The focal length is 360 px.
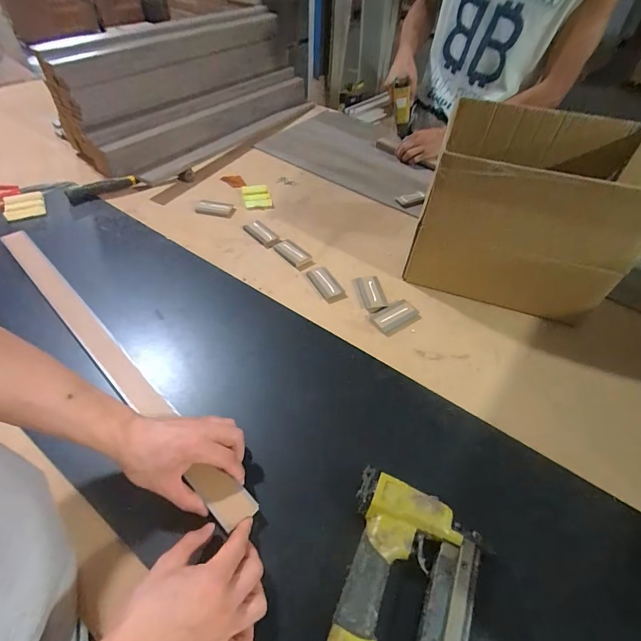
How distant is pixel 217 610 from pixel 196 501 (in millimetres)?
114

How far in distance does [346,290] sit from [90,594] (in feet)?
1.735

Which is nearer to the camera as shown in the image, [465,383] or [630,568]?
[630,568]

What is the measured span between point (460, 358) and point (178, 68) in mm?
951

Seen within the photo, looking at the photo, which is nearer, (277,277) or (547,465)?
(547,465)

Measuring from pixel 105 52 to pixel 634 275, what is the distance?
115.3cm

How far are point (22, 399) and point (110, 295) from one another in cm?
47.9

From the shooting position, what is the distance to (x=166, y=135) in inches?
32.80

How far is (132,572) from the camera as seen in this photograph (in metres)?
0.369

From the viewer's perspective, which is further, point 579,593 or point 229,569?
point 579,593

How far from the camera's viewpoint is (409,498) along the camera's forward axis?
394 millimetres

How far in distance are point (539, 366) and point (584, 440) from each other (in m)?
0.121

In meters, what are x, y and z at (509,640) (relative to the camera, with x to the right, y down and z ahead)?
(0.184, 0.312, 0.348)

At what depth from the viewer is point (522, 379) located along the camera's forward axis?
573mm

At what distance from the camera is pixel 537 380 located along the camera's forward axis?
57.2 centimetres

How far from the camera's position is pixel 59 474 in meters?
0.429

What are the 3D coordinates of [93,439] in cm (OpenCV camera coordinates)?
(-23.2, 12.2, 36.6)

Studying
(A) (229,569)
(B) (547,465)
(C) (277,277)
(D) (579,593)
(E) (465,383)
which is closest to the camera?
(A) (229,569)

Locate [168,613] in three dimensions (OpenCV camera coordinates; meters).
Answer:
(-0.123, 0.237, 0.290)

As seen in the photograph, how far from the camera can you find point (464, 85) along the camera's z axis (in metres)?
1.050

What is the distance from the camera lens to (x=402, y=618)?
1.181 ft

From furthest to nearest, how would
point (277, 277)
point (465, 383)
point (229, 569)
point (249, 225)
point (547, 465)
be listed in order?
point (249, 225) → point (277, 277) → point (465, 383) → point (547, 465) → point (229, 569)

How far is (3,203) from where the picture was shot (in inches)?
30.14
